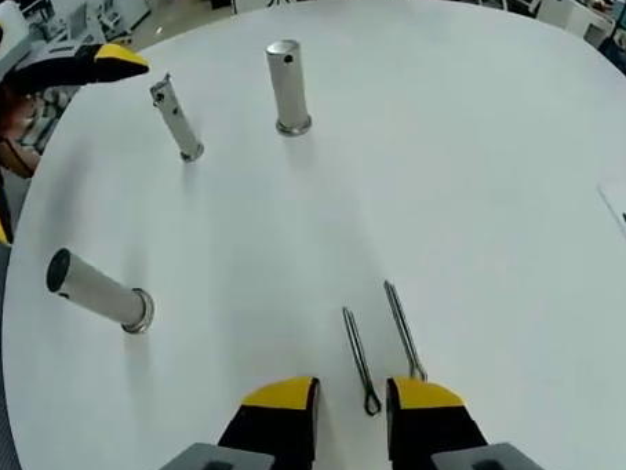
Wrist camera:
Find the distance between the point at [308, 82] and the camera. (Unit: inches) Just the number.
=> 9.0
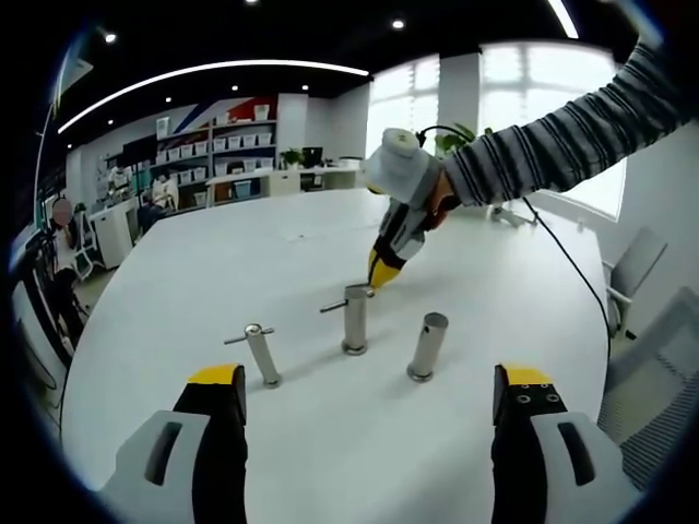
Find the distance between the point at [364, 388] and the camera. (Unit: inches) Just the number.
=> 7.1
